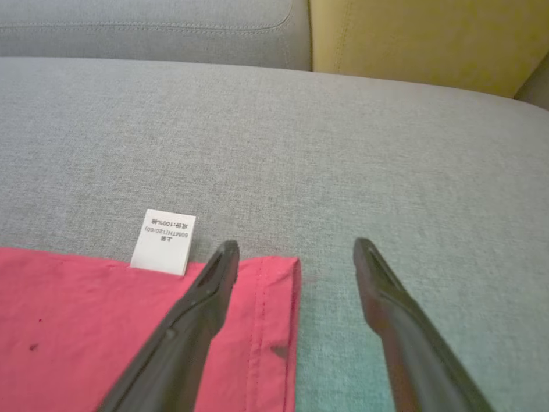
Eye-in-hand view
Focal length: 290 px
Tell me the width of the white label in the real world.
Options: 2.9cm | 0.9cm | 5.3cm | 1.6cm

2.9cm

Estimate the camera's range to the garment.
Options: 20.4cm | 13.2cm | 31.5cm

13.2cm

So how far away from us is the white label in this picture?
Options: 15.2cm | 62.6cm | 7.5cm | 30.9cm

15.2cm

